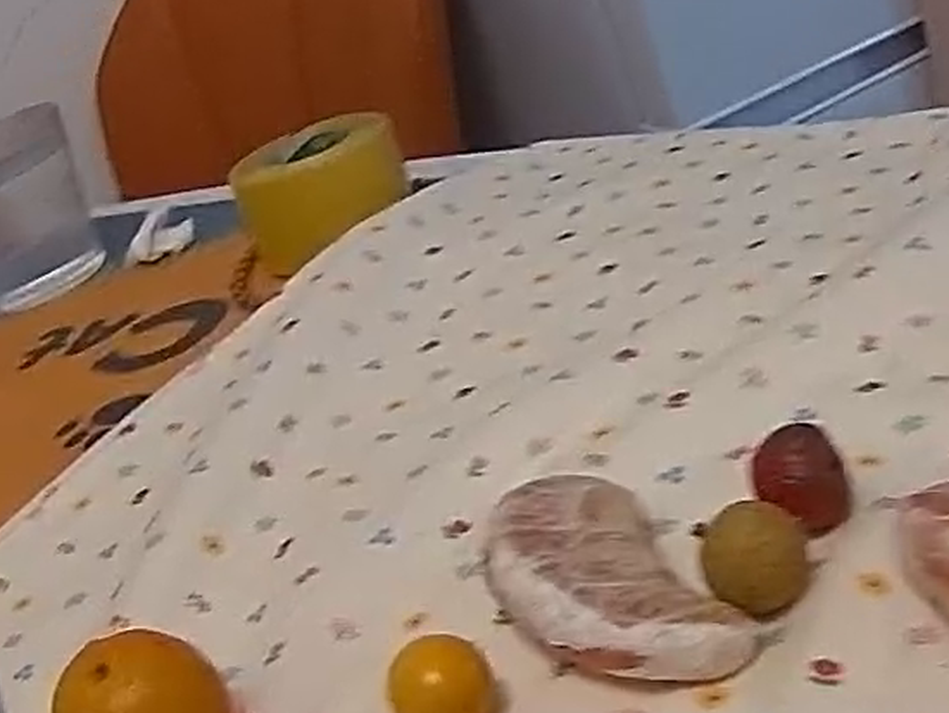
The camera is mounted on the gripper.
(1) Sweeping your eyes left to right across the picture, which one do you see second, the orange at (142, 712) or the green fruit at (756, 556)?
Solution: The green fruit.
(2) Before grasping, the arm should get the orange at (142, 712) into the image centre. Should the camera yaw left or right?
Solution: Left.
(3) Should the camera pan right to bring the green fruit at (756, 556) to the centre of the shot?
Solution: Yes.
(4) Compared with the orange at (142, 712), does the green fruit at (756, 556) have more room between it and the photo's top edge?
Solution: No.
